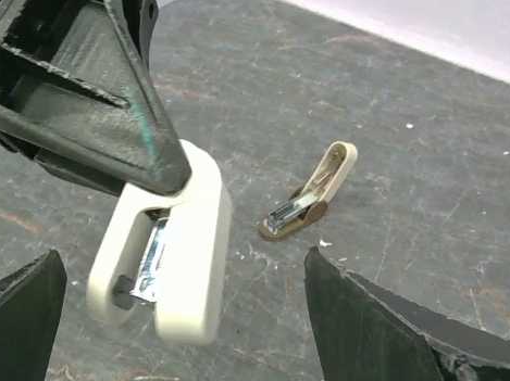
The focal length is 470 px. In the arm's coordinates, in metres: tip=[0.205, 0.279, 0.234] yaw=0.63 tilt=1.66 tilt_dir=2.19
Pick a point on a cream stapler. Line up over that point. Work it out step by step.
Cream stapler: at (164, 256)
Where the gripper would land: (183, 261)
Gap right in the image ≈ -0.005 m
Gap up in the image ≈ 0.000 m
Image right, in the arm's axes = (cos(yaw), sin(yaw)) = (cos(0.63), sin(0.63)) = (0.808, 0.589)
Image up, in the arm's axes = (-sin(yaw), cos(yaw)) = (-0.589, 0.808)
Move = gap right · image right + gap up · image up = -0.005 · (0.808, 0.589) + 0.000 · (-0.589, 0.808) = (-0.004, -0.003) m
New position = tip + move = (0.205, 0.279) + (-0.004, -0.003) = (0.201, 0.276) m
Distance to move = √((-0.004)² + (-0.003)²) = 0.005 m
Lined up to begin with (within 0.02 m)? 0.005 < 0.02, so yes
